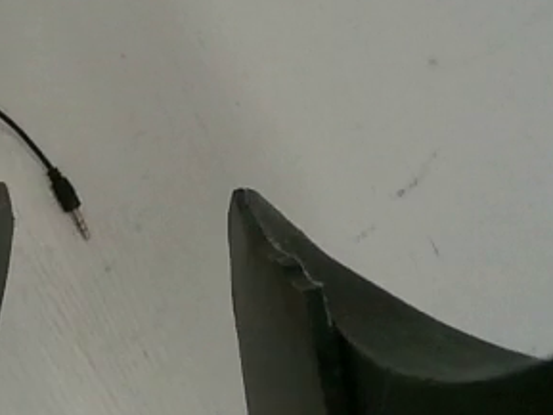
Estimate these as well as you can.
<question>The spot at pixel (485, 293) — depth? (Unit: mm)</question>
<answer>403 mm</answer>
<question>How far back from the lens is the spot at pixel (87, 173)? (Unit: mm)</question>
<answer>328 mm</answer>
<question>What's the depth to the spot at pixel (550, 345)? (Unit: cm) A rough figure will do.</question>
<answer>41 cm</answer>
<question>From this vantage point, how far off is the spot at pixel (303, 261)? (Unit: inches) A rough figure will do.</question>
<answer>4 in</answer>
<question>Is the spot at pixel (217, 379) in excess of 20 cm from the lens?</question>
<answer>Yes</answer>
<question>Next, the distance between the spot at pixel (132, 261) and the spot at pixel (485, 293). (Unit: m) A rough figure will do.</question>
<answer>0.18 m</answer>
